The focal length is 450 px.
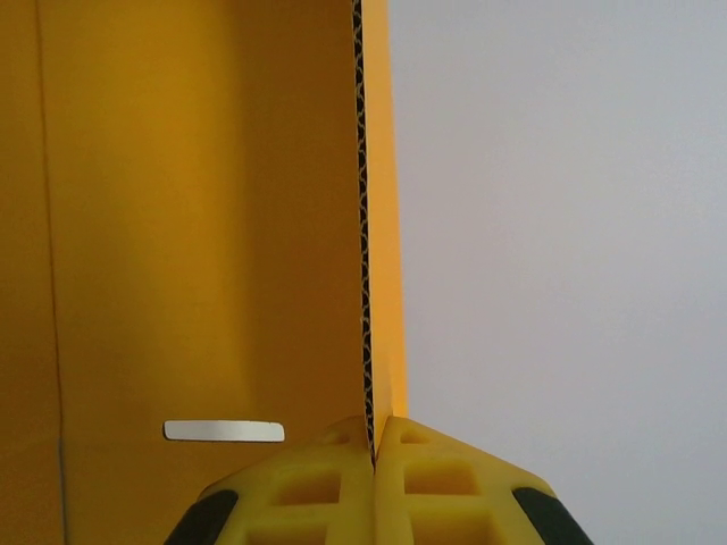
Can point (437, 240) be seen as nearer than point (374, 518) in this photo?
No

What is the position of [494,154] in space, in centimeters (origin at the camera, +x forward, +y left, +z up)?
(27.3, -7.9, 7.2)

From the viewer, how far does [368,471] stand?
69 millimetres

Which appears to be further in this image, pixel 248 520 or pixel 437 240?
pixel 437 240

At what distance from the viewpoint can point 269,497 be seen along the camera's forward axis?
65mm

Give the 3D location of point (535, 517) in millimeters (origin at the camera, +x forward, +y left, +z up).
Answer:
(58, -22, -32)

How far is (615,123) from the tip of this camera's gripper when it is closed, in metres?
0.264

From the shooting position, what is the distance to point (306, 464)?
0.236 ft

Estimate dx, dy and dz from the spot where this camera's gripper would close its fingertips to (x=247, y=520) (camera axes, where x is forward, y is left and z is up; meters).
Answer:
(-0.035, 0.017, 0.003)

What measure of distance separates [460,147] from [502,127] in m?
0.028

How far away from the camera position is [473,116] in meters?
0.272

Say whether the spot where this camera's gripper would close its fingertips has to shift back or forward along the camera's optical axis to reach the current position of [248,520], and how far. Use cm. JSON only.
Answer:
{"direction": "back", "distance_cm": 3.5}

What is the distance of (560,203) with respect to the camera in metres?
0.274

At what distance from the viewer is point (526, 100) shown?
10.63 inches

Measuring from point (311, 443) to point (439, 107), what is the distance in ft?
0.789

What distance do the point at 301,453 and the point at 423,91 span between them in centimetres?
24.7

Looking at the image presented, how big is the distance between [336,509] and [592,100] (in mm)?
287

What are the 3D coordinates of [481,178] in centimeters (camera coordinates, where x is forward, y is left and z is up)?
(27.5, -7.1, 5.8)

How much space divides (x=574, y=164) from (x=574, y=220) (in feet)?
0.114

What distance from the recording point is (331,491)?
7.2 cm

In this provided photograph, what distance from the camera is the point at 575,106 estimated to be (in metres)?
0.269

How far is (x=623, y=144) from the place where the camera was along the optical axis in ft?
0.884

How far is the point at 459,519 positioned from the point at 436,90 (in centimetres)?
25.9
